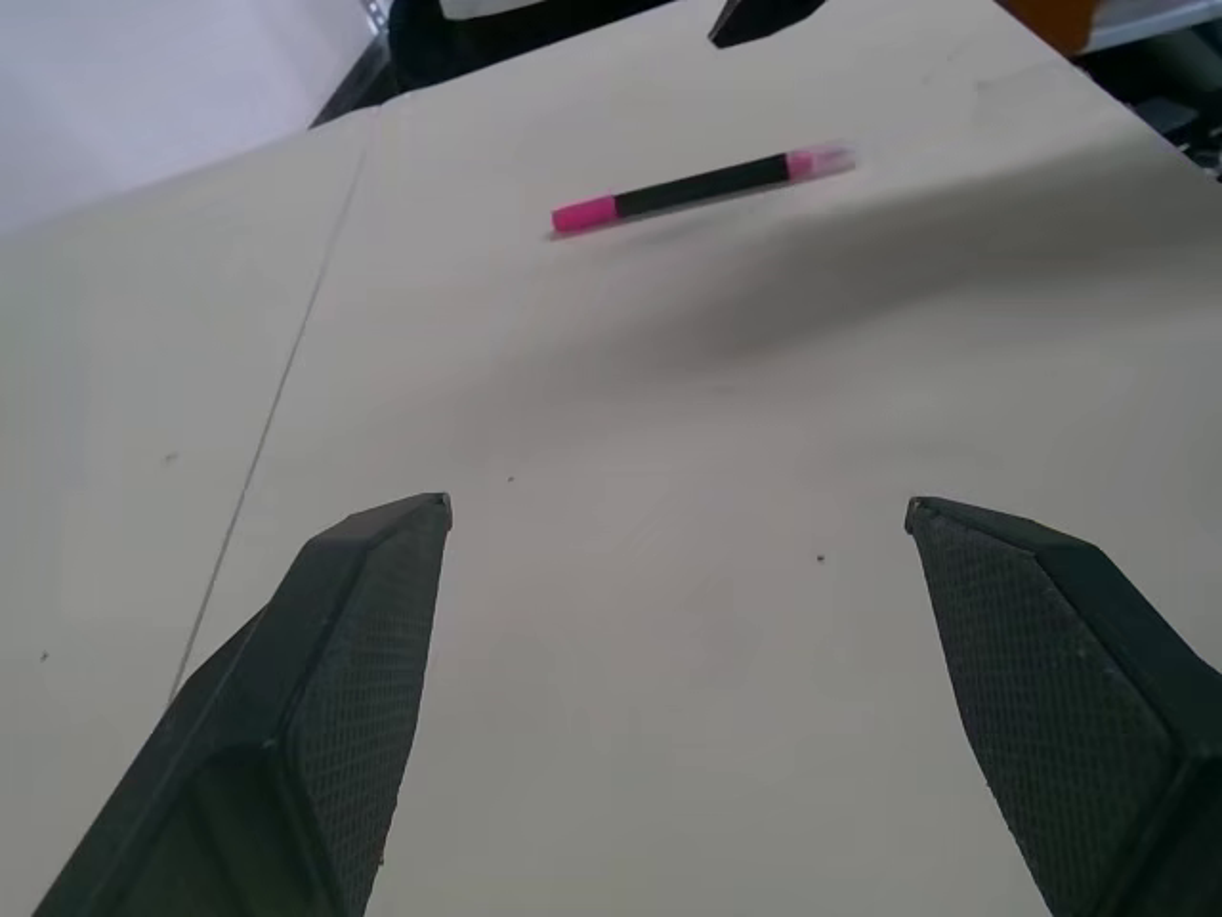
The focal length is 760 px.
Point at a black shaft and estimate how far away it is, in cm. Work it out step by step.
Position in the image: (770, 170)
Edge pixels: (615, 205), (784, 167)
Size in pixels = √((784 − 615)² + (205 − 167)²) = 173 px
Real size ≈ 8.0 cm
Distance from the camera = focal length × real size / size in pixels = 760 × 8.0 / 173 = 35.1 cm
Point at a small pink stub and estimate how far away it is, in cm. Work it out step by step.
Position in the image: (833, 157)
Edge pixels: (786, 166), (852, 155)
Size in pixels = √((852 − 786)² + (166 − 155)²) = 67 px
Real size ≈ 3.0 cm
Distance from the camera = focal length × real size / size in pixels = 760 × 3.0 / 67 = 34.0 cm
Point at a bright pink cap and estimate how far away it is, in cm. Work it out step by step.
Position in the image: (587, 214)
Edge pixels: (552, 223), (614, 208)
Size in pixels = √((614 − 552)² + (223 − 208)²) = 64 px
Real size ≈ 3.2 cm
Distance from the camera = focal length × real size / size in pixels = 760 × 3.2 / 64 = 38.0 cm
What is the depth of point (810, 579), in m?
0.206
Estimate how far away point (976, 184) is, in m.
0.304
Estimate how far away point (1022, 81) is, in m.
0.348
